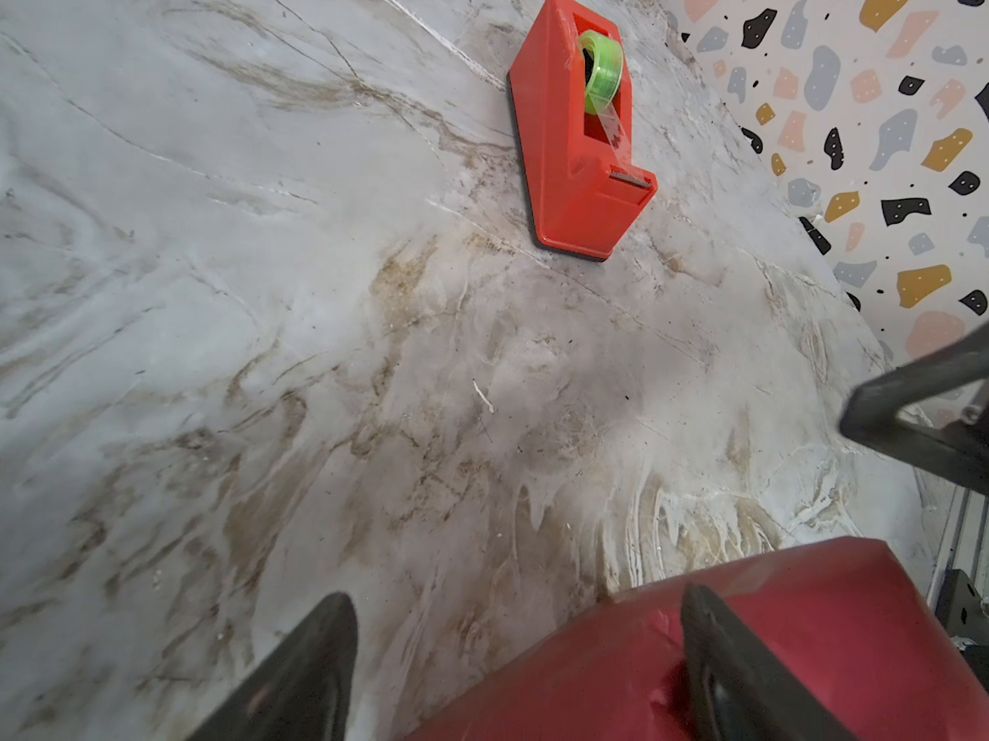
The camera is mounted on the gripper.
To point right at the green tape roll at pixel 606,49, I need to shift 0.058 meters to the right and 0.127 meters up.
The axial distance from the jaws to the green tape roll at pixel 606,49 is 0.268 meters.
